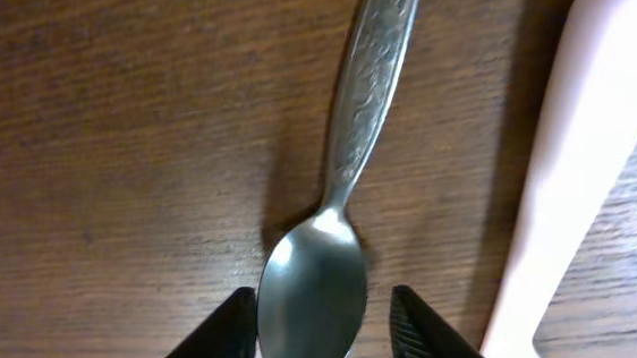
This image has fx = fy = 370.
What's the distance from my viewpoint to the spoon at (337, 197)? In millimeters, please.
92 mm

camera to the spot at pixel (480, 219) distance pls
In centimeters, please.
9.2 cm

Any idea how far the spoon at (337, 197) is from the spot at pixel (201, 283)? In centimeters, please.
5.2 cm

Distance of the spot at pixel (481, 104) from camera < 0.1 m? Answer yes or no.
yes

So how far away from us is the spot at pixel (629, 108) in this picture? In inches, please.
2.8 in

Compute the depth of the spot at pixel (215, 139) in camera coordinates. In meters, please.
0.090 m

